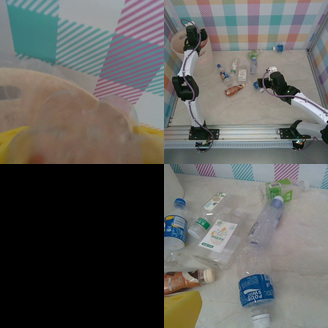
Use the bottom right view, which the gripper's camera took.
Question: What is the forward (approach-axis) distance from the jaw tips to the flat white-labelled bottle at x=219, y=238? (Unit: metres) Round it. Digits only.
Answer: 0.23

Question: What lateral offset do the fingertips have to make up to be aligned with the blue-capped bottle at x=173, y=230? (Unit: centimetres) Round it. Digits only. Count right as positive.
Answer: -24

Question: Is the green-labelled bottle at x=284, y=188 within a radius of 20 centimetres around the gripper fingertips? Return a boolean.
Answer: False

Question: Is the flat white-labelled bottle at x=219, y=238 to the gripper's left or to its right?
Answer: left

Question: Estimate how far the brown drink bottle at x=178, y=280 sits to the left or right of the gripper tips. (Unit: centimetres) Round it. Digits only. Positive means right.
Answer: -18

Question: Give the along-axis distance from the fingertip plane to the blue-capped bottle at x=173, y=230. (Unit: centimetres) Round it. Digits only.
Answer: 25

